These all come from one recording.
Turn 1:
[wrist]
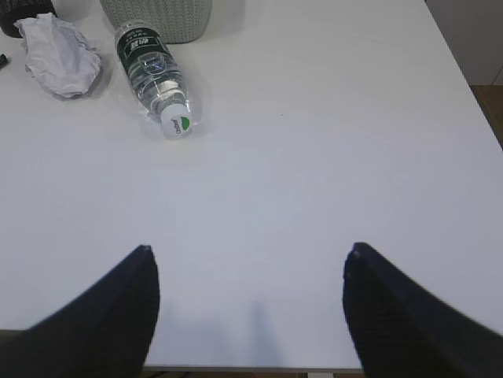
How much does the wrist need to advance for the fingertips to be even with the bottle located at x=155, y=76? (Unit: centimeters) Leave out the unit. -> 33.8
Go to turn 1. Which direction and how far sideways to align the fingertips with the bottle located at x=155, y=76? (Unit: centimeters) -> 9.8 to the left
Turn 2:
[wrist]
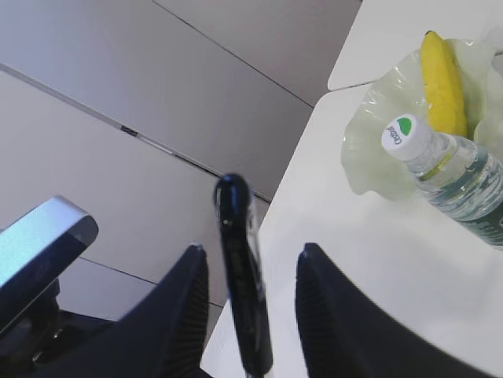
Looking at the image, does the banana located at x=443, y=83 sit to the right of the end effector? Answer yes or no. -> Yes
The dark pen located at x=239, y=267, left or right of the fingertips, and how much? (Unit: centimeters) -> 0.3 to the left
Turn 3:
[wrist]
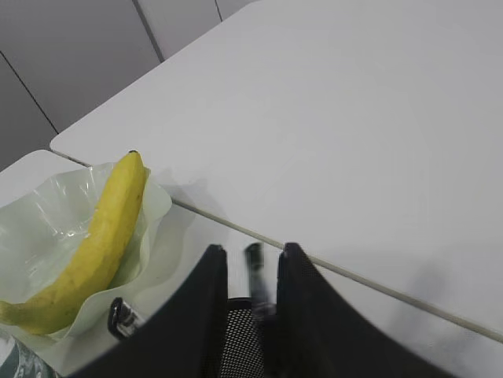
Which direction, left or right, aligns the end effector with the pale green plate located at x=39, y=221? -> left
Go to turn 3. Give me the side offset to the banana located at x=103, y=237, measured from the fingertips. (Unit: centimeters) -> 13.5 to the left
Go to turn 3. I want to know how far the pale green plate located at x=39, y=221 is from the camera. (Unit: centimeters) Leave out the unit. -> 43.1
